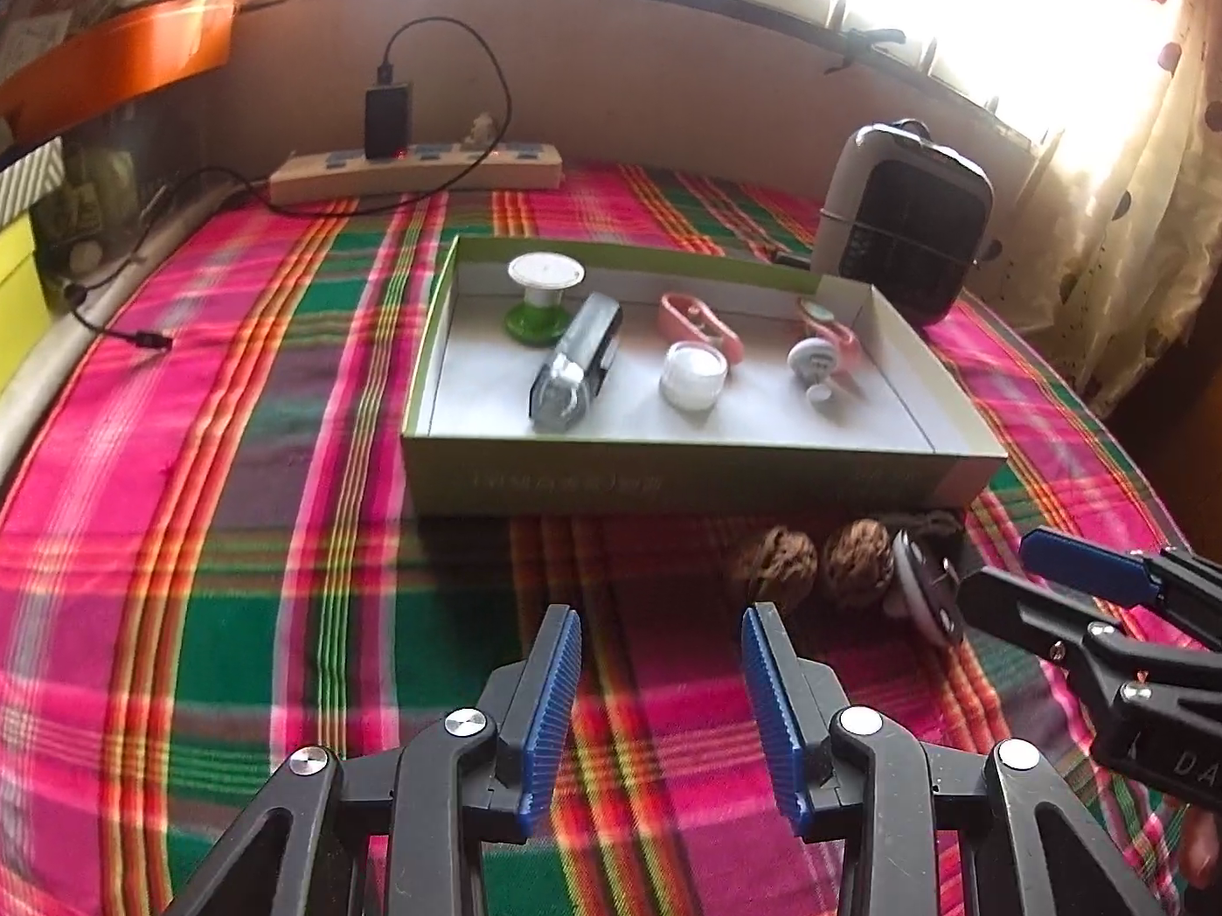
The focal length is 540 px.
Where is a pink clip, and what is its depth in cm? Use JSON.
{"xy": [683, 318], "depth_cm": 24.5}
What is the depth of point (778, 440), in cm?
22.8
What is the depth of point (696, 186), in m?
0.490
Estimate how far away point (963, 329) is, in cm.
39.9
